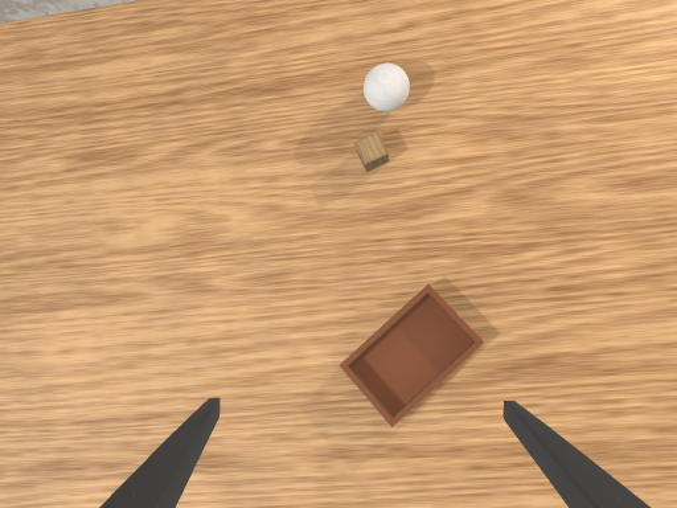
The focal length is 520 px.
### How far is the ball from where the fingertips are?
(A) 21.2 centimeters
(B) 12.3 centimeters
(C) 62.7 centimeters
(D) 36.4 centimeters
D

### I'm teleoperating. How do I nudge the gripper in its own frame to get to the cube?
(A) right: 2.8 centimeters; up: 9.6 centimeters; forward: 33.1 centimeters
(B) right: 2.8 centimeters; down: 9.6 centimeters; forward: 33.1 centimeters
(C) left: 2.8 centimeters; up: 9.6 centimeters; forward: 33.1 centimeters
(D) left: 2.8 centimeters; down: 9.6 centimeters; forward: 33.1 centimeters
A

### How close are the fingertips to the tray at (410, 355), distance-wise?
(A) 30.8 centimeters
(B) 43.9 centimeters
A

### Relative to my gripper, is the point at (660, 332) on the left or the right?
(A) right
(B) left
A

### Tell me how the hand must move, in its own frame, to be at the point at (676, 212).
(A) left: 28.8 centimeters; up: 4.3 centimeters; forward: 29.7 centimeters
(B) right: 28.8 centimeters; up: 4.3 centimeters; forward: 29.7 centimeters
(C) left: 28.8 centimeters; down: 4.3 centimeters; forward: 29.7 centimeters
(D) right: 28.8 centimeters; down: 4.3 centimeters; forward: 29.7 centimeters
B

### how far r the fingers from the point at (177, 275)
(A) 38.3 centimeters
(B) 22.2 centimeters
A

